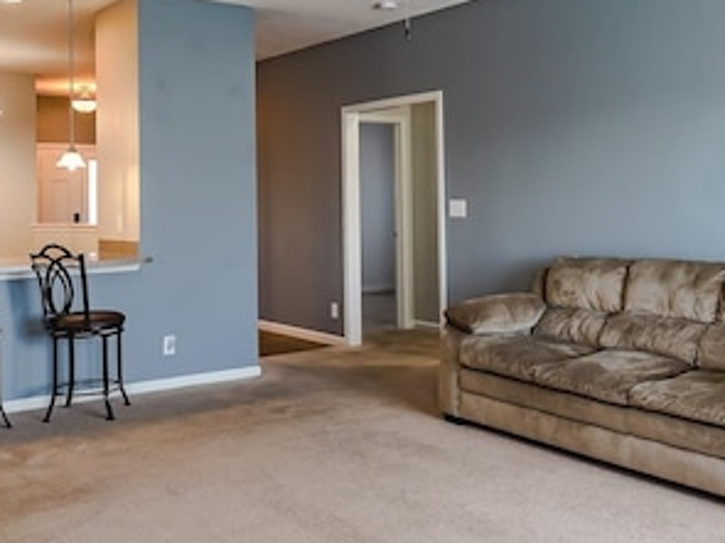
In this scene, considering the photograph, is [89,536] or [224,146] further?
[224,146]

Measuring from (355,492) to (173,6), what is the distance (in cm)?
369

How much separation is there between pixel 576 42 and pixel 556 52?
17cm

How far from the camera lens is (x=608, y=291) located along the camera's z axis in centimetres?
481

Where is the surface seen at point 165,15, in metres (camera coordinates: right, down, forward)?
(-1.35, -1.77, 5.85)

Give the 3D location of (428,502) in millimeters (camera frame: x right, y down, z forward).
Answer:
(281, 945, 3682)

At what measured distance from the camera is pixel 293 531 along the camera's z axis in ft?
11.1

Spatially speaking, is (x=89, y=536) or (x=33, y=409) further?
(x=33, y=409)

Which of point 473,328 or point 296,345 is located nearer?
point 473,328

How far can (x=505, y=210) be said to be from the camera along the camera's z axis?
19.5 ft

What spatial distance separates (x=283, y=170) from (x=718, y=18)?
4.55 m

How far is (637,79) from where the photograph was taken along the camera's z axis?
4942 millimetres

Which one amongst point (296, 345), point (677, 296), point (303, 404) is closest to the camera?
point (677, 296)

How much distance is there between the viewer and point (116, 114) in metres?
6.07

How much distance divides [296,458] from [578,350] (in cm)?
156

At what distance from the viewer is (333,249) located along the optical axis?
7.59 metres

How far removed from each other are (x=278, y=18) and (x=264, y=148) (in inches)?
78.0

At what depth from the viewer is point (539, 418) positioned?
14.3ft

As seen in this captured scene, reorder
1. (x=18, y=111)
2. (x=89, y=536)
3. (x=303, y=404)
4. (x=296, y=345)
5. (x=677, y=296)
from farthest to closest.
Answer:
(x=18, y=111) → (x=296, y=345) → (x=303, y=404) → (x=677, y=296) → (x=89, y=536)

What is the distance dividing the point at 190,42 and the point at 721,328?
12.9 ft

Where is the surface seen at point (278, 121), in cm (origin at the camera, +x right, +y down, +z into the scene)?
(-79, -144, 815)

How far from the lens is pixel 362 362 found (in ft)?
22.2

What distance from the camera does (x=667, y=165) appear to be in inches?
190
